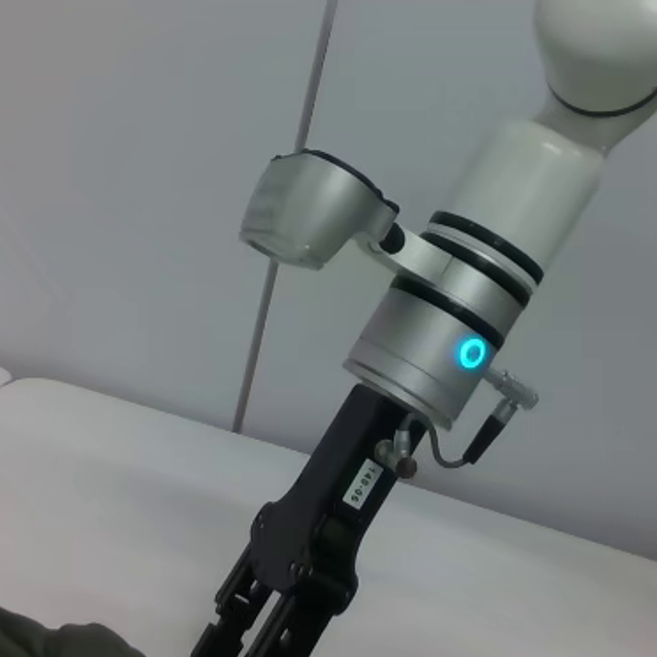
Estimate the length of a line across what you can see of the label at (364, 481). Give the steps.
Actual span ≈ 2.1 cm
Edges: (350, 506), (375, 463)
Span in pixels = √((375 − 350)² + (506 − 463)²) = 50 px
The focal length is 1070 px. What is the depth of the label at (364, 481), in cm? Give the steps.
Distance = focal length × actual span ÷ span in pixels = 1070 × 2.1 ÷ 50 = 44.9 cm
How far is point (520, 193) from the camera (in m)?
0.467
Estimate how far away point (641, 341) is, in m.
0.756
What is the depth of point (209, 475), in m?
0.726
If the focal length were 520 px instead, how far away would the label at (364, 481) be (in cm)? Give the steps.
Distance = focal length × actual span ÷ span in pixels = 520 × 2.1 ÷ 50 = 21.8 cm
